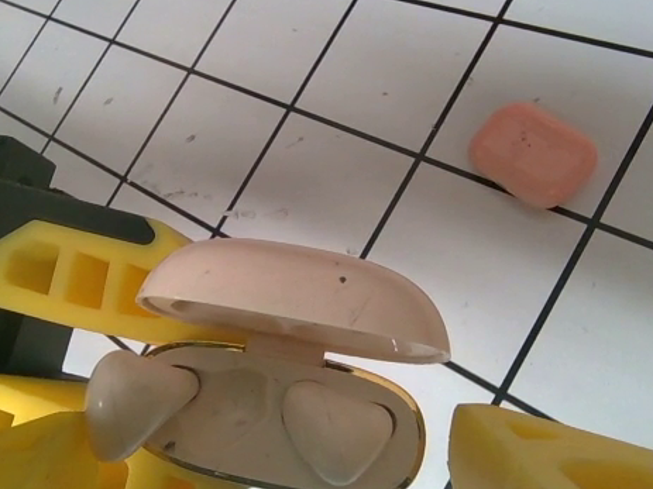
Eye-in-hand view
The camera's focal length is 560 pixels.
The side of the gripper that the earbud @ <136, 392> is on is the left.
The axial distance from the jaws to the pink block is 21.4 cm.
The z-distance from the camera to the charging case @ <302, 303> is 8.4 cm.
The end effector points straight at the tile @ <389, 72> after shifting 8.2 cm right and 0.4 cm up.
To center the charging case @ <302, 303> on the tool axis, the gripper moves 0.4 cm right and 2.6 cm up.
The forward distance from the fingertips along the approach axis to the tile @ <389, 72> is 30.4 cm.
